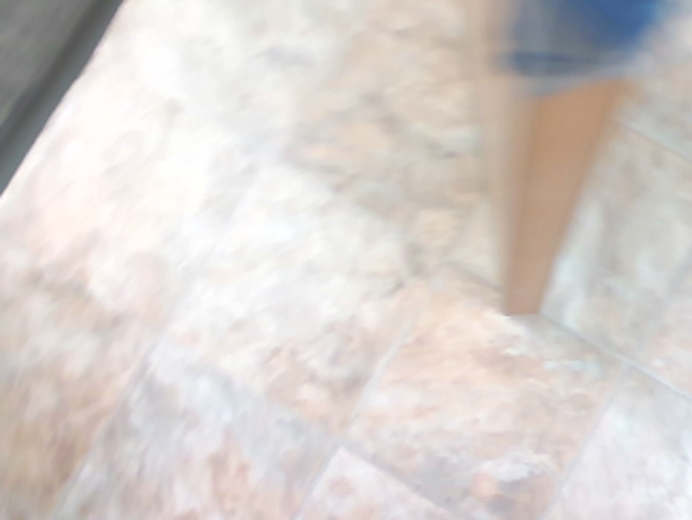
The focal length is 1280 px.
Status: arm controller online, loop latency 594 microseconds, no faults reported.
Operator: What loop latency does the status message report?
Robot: 594 microseconds
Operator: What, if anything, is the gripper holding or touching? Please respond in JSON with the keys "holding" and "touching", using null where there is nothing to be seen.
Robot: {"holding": null, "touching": null}
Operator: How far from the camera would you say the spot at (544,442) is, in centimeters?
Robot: 120
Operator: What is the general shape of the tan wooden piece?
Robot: Long and tapered
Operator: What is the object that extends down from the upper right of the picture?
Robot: A wooden furniture leg
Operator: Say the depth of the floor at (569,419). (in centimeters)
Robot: 120
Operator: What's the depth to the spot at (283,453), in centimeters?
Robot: 122
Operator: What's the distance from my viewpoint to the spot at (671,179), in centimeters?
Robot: 122
